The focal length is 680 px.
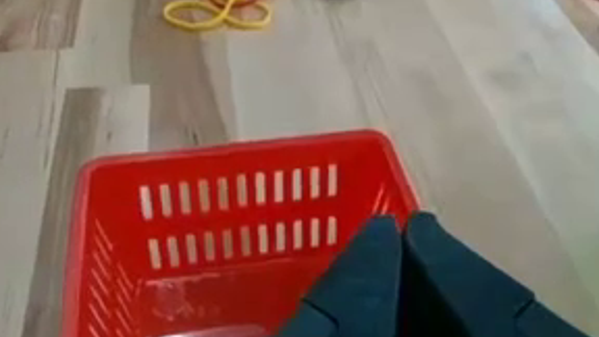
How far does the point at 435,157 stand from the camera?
332 mm

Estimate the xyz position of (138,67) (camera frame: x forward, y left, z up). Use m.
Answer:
(0.381, 0.089, 0.057)

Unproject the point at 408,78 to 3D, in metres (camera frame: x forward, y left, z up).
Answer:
(0.379, -0.062, 0.051)

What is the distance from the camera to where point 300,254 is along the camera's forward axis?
0.918ft

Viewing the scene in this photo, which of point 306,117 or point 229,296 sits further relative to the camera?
point 306,117

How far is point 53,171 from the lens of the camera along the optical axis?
0.322 m

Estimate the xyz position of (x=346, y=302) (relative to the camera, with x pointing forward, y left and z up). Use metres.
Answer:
(0.074, -0.005, -0.014)

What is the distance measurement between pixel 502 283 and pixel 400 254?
0.015 meters

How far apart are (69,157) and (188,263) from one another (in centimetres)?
9.6

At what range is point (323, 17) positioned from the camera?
0.424 meters

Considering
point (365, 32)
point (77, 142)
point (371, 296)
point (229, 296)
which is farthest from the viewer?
point (365, 32)

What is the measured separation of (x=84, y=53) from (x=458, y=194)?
22.5cm

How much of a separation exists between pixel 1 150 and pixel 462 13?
284 mm

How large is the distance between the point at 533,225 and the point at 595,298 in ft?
0.139

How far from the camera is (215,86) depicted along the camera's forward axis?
0.370m

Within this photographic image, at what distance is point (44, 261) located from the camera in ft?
0.934

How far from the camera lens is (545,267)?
28.4 cm

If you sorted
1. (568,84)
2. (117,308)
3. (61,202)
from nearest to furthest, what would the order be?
1. (117,308)
2. (61,202)
3. (568,84)

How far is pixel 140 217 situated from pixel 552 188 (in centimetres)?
19.0

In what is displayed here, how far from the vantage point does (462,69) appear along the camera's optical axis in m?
0.385

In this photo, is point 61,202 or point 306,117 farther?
point 306,117

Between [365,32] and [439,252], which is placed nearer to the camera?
[439,252]

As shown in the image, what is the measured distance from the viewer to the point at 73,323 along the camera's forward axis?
7.77 inches
